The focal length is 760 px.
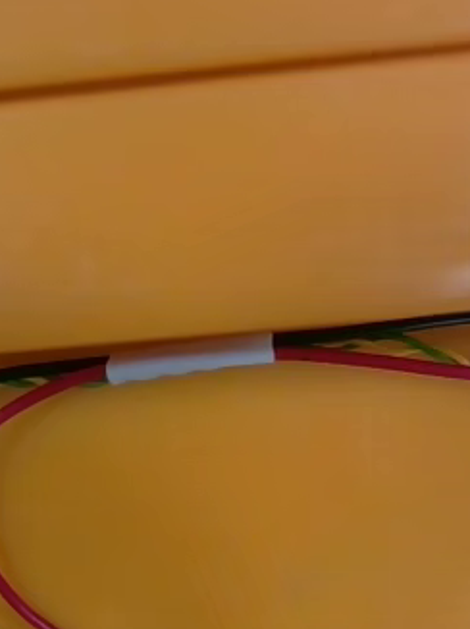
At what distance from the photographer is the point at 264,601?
0.119 metres

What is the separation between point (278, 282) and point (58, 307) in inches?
1.22

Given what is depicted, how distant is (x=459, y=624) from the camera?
12.3 cm

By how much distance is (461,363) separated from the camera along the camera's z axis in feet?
0.386

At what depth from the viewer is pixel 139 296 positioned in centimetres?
10.8

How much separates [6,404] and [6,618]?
36 mm

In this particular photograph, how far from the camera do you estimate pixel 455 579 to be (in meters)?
0.122

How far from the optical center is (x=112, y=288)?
10.7 cm

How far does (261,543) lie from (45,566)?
3.5 centimetres

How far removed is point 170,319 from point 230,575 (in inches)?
1.70

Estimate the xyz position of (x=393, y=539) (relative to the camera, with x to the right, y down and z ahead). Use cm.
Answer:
(2.5, 3.5, 12.0)

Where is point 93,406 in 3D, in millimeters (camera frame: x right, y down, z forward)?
(-22, 14, 114)

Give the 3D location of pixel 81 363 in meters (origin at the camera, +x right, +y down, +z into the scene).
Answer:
(-0.023, 0.007, 0.113)

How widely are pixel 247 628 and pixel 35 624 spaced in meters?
0.035

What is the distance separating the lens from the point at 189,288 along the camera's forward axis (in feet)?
0.355

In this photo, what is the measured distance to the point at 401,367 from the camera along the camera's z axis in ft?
0.384

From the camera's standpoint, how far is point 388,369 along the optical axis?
117 millimetres

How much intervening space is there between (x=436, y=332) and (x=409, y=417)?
0.013 metres
